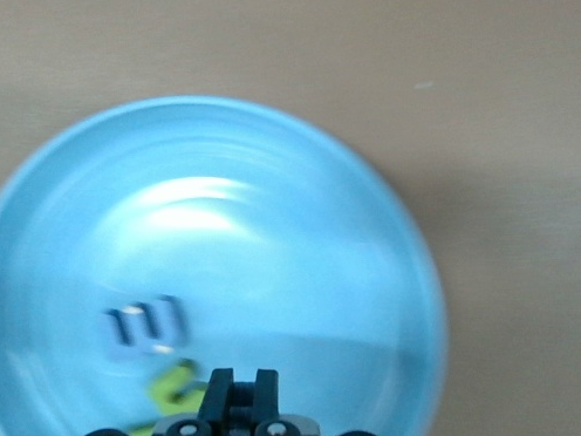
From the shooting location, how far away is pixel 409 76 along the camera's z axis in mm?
193

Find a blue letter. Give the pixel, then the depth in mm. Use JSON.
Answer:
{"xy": [142, 327], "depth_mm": 199}

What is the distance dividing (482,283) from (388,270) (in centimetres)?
4.7

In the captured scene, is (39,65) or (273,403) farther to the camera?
(39,65)

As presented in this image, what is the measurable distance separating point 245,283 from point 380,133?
0.283ft

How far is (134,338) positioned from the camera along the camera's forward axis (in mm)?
201

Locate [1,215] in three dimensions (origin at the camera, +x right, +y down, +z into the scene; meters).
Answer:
(-0.121, -0.001, 0.185)

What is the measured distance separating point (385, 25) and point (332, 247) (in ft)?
0.309

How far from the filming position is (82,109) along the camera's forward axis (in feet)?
0.651

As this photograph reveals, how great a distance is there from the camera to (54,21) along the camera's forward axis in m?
0.195

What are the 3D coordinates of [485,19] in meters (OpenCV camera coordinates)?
(0.079, -0.080, 0.191)

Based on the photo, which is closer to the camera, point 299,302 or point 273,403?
point 273,403

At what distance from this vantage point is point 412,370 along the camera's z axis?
187 millimetres

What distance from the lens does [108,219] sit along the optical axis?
0.639 feet

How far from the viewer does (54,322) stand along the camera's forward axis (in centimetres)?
20.0

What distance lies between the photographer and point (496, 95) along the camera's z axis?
19.3 cm

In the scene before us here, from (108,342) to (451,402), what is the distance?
0.160m

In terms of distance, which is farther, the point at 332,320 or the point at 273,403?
the point at 332,320
